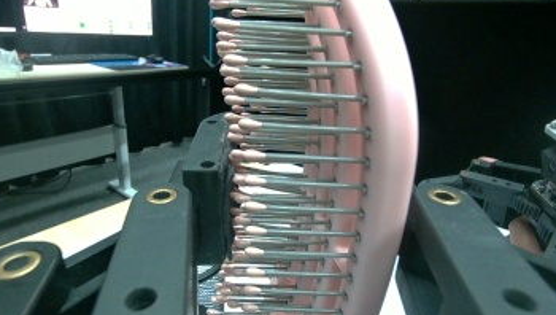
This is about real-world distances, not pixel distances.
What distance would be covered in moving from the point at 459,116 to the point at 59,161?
66.12 inches

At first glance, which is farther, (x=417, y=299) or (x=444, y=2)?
(x=444, y=2)

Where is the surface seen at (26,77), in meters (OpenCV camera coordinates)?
(-0.735, -0.234, 0.954)

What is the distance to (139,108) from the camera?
225.1cm

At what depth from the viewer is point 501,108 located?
100.7 centimetres

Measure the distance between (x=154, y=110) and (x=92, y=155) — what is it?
0.733 meters

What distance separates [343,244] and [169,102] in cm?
249.7

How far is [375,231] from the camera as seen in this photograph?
0.076 metres

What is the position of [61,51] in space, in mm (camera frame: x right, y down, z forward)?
(-1010, -492, 1533)

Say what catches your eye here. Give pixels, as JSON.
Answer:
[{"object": "pins", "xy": [281, 132]}]

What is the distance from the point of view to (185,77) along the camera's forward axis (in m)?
1.348

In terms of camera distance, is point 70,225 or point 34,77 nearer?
point 70,225

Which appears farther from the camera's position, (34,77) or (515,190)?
(34,77)

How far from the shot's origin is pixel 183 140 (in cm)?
261.0

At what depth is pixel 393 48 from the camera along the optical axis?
0.232 feet

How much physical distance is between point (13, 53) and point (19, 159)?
2.026 feet

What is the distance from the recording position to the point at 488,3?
0.974m

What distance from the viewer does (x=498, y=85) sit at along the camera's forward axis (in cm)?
100.0
